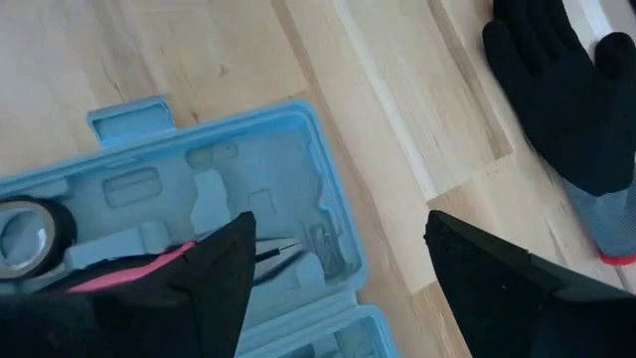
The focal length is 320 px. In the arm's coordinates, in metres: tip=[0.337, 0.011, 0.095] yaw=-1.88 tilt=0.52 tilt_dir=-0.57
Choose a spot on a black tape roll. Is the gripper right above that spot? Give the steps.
Black tape roll: pixel (25, 231)
Spot straight below the gripper: (310, 228)
Error right in the picture ≈ -0.154 m
Error up in the picture ≈ -0.002 m
Picture right, in the arm's axes = (cos(yaw), sin(yaw)) = (cos(-1.88), sin(-1.88)) = (-0.304, -0.953)
Picture up, in the arm's axes = (-sin(yaw), cos(yaw)) = (0.953, -0.304)
Move = error right × picture right + error up × picture up = -0.154 × (-0.304, -0.953) + (-0.002) × (0.953, -0.304) = (0.045, 0.147) m
Goal = tip + move = (0.337, 0.011) + (0.045, 0.147) = (0.382, 0.158) m
Distance to move = √(0.045² + 0.147²) = 0.154 m
Lined up (within 0.02 m)? 0.154 ≥ 0.02, so no
